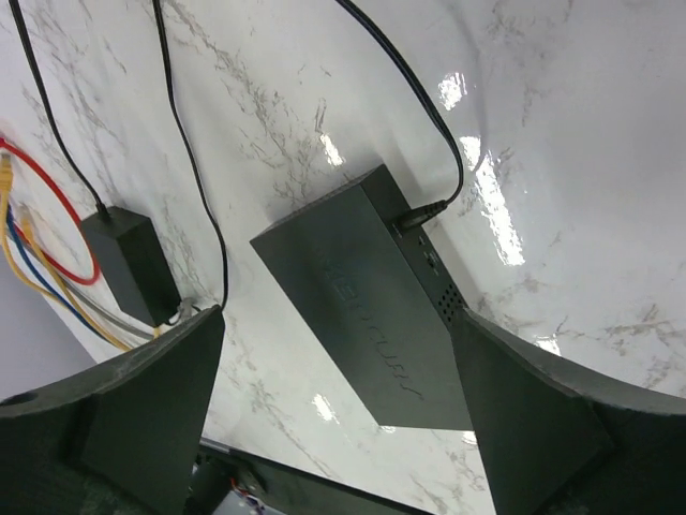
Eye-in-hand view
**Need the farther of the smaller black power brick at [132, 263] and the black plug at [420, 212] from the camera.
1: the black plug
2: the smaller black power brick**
2: the smaller black power brick

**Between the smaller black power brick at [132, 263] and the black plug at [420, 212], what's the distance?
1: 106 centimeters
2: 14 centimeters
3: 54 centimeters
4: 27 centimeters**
4: 27 centimeters

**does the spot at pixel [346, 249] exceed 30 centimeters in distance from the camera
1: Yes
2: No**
2: No

